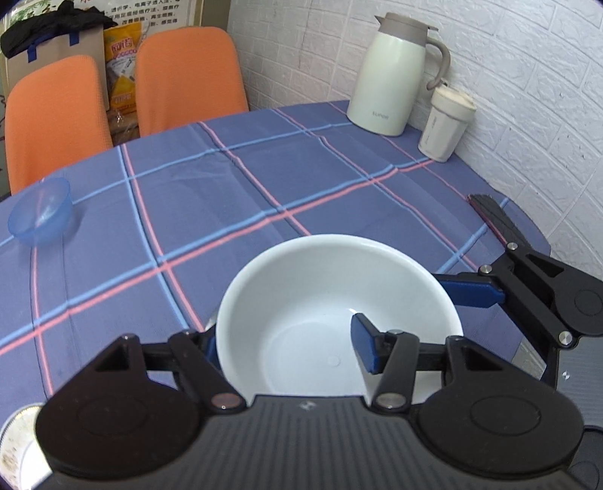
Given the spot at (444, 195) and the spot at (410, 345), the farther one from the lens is the spot at (444, 195).
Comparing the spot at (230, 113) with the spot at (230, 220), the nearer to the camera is the spot at (230, 220).
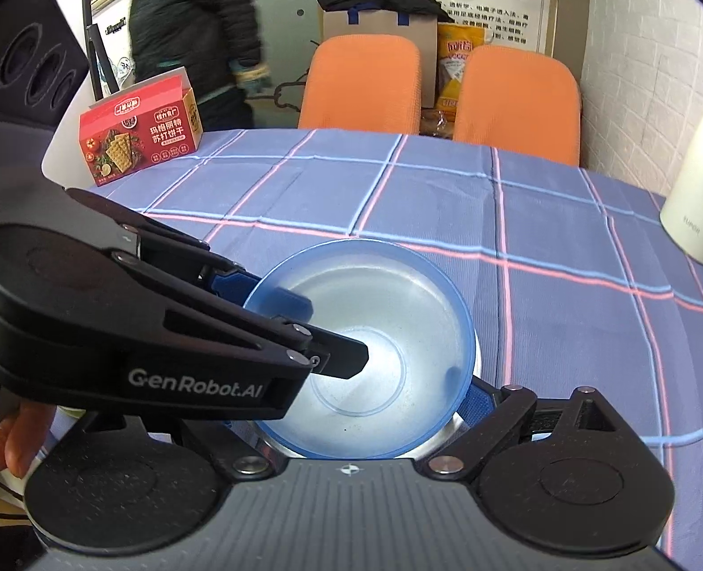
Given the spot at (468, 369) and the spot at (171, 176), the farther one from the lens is the spot at (171, 176).
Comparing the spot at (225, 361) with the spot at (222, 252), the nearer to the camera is the spot at (225, 361).
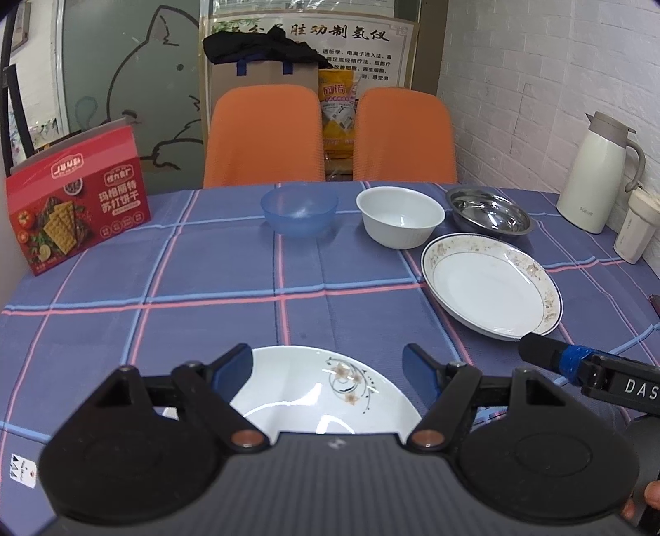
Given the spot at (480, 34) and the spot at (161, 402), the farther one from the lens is the spot at (480, 34).
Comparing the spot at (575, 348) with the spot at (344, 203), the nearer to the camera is the spot at (575, 348).
